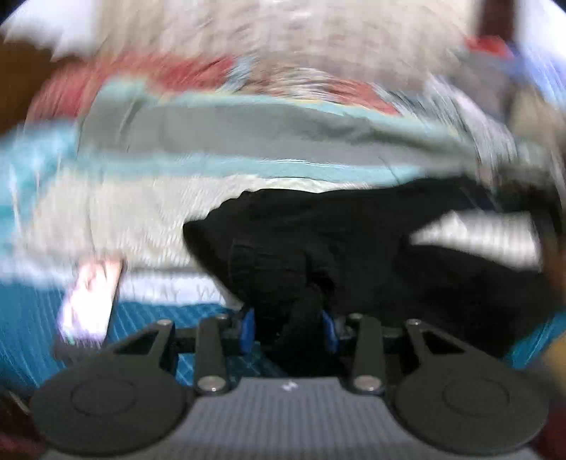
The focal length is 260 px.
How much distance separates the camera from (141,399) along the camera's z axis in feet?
0.157

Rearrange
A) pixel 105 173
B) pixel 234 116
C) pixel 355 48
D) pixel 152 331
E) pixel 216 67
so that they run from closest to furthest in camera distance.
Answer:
pixel 152 331, pixel 105 173, pixel 234 116, pixel 216 67, pixel 355 48

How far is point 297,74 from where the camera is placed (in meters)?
0.955

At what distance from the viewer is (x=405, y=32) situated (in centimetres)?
100.9

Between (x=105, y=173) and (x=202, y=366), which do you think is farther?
(x=105, y=173)

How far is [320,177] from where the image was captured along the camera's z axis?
0.556 metres

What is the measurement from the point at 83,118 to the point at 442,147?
1.119m

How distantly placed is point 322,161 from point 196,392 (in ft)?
2.077

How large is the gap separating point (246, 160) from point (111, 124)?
1.371ft

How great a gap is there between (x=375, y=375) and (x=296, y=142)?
687 millimetres

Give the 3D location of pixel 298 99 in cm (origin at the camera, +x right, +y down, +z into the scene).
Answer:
(3.1, -49.8, 81.2)

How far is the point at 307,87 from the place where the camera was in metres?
0.952

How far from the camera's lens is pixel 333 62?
114.3cm

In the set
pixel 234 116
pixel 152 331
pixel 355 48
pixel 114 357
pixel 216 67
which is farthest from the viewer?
pixel 355 48

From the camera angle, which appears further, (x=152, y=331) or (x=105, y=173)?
(x=105, y=173)

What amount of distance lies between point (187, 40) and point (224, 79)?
447mm

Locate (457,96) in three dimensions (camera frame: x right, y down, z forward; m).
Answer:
(0.862, -0.755, 0.991)

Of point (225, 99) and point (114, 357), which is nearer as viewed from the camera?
point (114, 357)

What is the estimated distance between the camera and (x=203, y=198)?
1.467 ft

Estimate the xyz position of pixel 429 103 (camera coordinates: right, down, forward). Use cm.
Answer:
(70.4, -70.7, 105.9)

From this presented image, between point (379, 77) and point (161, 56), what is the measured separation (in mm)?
1143

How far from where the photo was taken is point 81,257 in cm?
30.6

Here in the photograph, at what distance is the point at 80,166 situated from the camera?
486 mm
